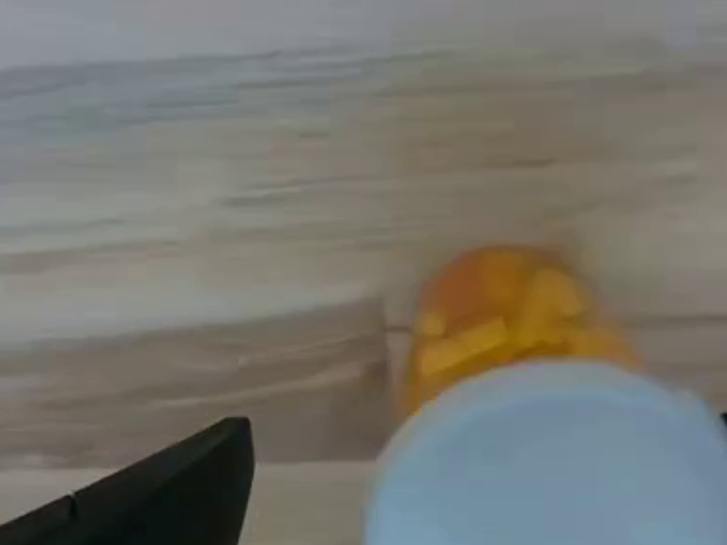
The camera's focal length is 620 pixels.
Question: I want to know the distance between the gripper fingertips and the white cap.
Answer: 4.0 centimeters

